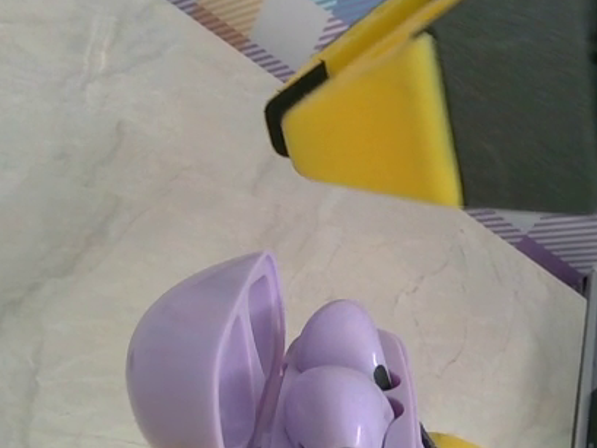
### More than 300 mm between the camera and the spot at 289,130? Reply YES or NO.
NO.

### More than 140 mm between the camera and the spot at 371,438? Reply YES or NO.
NO.

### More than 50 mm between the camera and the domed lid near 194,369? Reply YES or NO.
YES.

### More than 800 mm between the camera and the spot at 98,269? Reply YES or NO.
NO.

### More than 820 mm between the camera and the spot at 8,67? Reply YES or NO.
NO.

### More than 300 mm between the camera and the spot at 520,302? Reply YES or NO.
YES.

